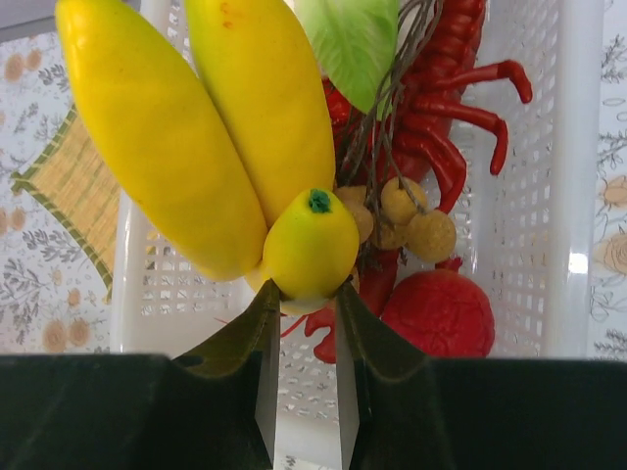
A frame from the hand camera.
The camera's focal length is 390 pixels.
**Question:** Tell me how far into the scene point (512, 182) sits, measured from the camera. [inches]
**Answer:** 8.7 inches.

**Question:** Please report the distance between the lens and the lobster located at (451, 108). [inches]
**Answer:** 9.2 inches.

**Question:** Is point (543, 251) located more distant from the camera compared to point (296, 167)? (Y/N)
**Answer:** Y.

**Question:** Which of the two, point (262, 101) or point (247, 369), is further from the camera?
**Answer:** Point (262, 101).

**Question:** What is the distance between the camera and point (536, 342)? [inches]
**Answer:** 6.9 inches.

